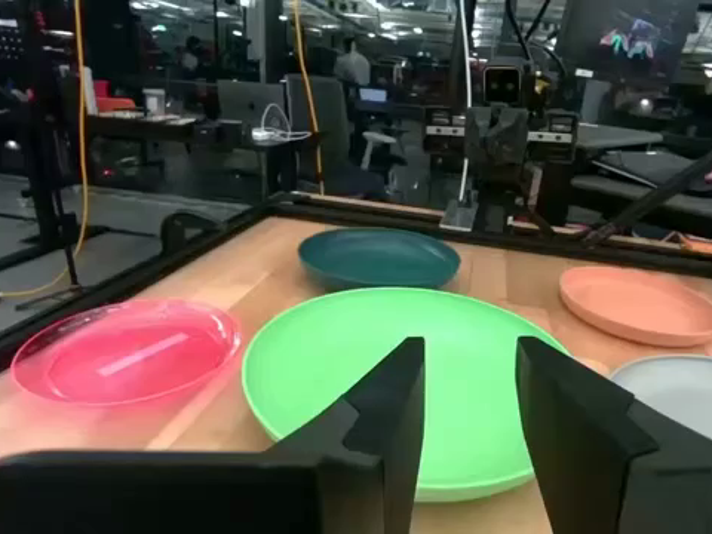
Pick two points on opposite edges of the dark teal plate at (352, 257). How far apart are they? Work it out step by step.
True size ≈ 19.4 cm
Edge pixels: (301, 260), (459, 257)
Apparent size = √((459 − 301)² + (260 − 257)²) = 158 px
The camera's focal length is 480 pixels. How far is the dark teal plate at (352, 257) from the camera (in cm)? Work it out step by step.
Distance = focal length × true size / apparent size = 480 × 19.4 / 158 = 58.9 cm
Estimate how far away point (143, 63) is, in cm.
306.9
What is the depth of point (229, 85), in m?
2.030
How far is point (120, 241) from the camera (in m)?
2.635
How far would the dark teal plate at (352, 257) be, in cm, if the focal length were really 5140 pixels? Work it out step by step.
Distance = focal length × true size / apparent size = 5140 × 19.4 / 158 = 631.1 cm
